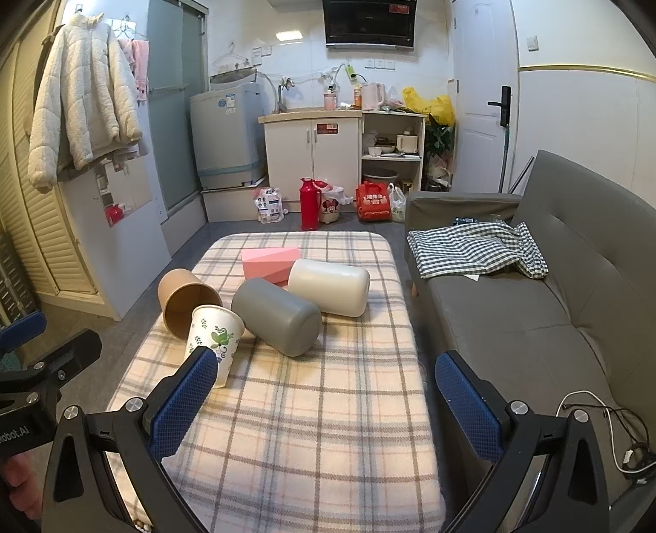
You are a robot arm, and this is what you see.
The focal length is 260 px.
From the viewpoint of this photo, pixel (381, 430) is 228 millimetres away.
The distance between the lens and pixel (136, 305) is 1175 millimetres.
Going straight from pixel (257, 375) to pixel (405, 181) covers 2141 millimetres.
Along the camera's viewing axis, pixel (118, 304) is 1052 millimetres out.
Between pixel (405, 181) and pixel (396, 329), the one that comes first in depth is pixel (396, 329).
